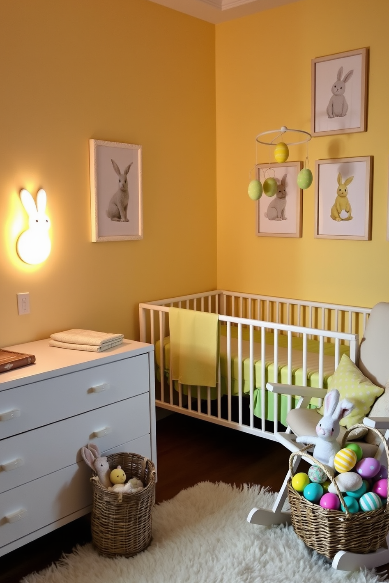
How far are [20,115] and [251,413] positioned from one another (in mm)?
1739

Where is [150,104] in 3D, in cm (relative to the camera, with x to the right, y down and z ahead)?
(-24, -103, 315)

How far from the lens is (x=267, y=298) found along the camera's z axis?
3.44 meters

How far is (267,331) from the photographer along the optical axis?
3436 mm

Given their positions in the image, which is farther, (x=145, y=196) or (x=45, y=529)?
(x=145, y=196)

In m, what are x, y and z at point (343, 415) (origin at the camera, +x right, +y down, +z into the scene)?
(0.54, 0.45, 2.07)

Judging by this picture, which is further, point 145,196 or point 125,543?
point 145,196

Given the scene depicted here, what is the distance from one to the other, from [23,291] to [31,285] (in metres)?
0.05

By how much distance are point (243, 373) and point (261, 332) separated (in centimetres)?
36

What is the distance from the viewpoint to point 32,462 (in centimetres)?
208

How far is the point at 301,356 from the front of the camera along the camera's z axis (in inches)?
114

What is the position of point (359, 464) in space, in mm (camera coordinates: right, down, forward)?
(587, 615, 2039)

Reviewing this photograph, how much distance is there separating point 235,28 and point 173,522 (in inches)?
109

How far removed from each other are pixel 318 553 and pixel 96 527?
2.71 ft

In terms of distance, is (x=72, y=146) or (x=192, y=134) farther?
(x=192, y=134)

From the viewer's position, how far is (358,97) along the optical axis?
291cm

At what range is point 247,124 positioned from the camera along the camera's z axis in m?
3.47

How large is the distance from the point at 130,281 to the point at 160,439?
0.89 metres

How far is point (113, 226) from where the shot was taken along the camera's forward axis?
2.98 meters

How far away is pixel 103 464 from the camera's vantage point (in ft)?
7.29

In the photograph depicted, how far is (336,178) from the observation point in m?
3.06

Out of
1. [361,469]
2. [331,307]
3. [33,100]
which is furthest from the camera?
[331,307]

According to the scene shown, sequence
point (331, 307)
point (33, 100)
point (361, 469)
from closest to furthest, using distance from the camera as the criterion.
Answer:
point (361, 469) < point (33, 100) < point (331, 307)
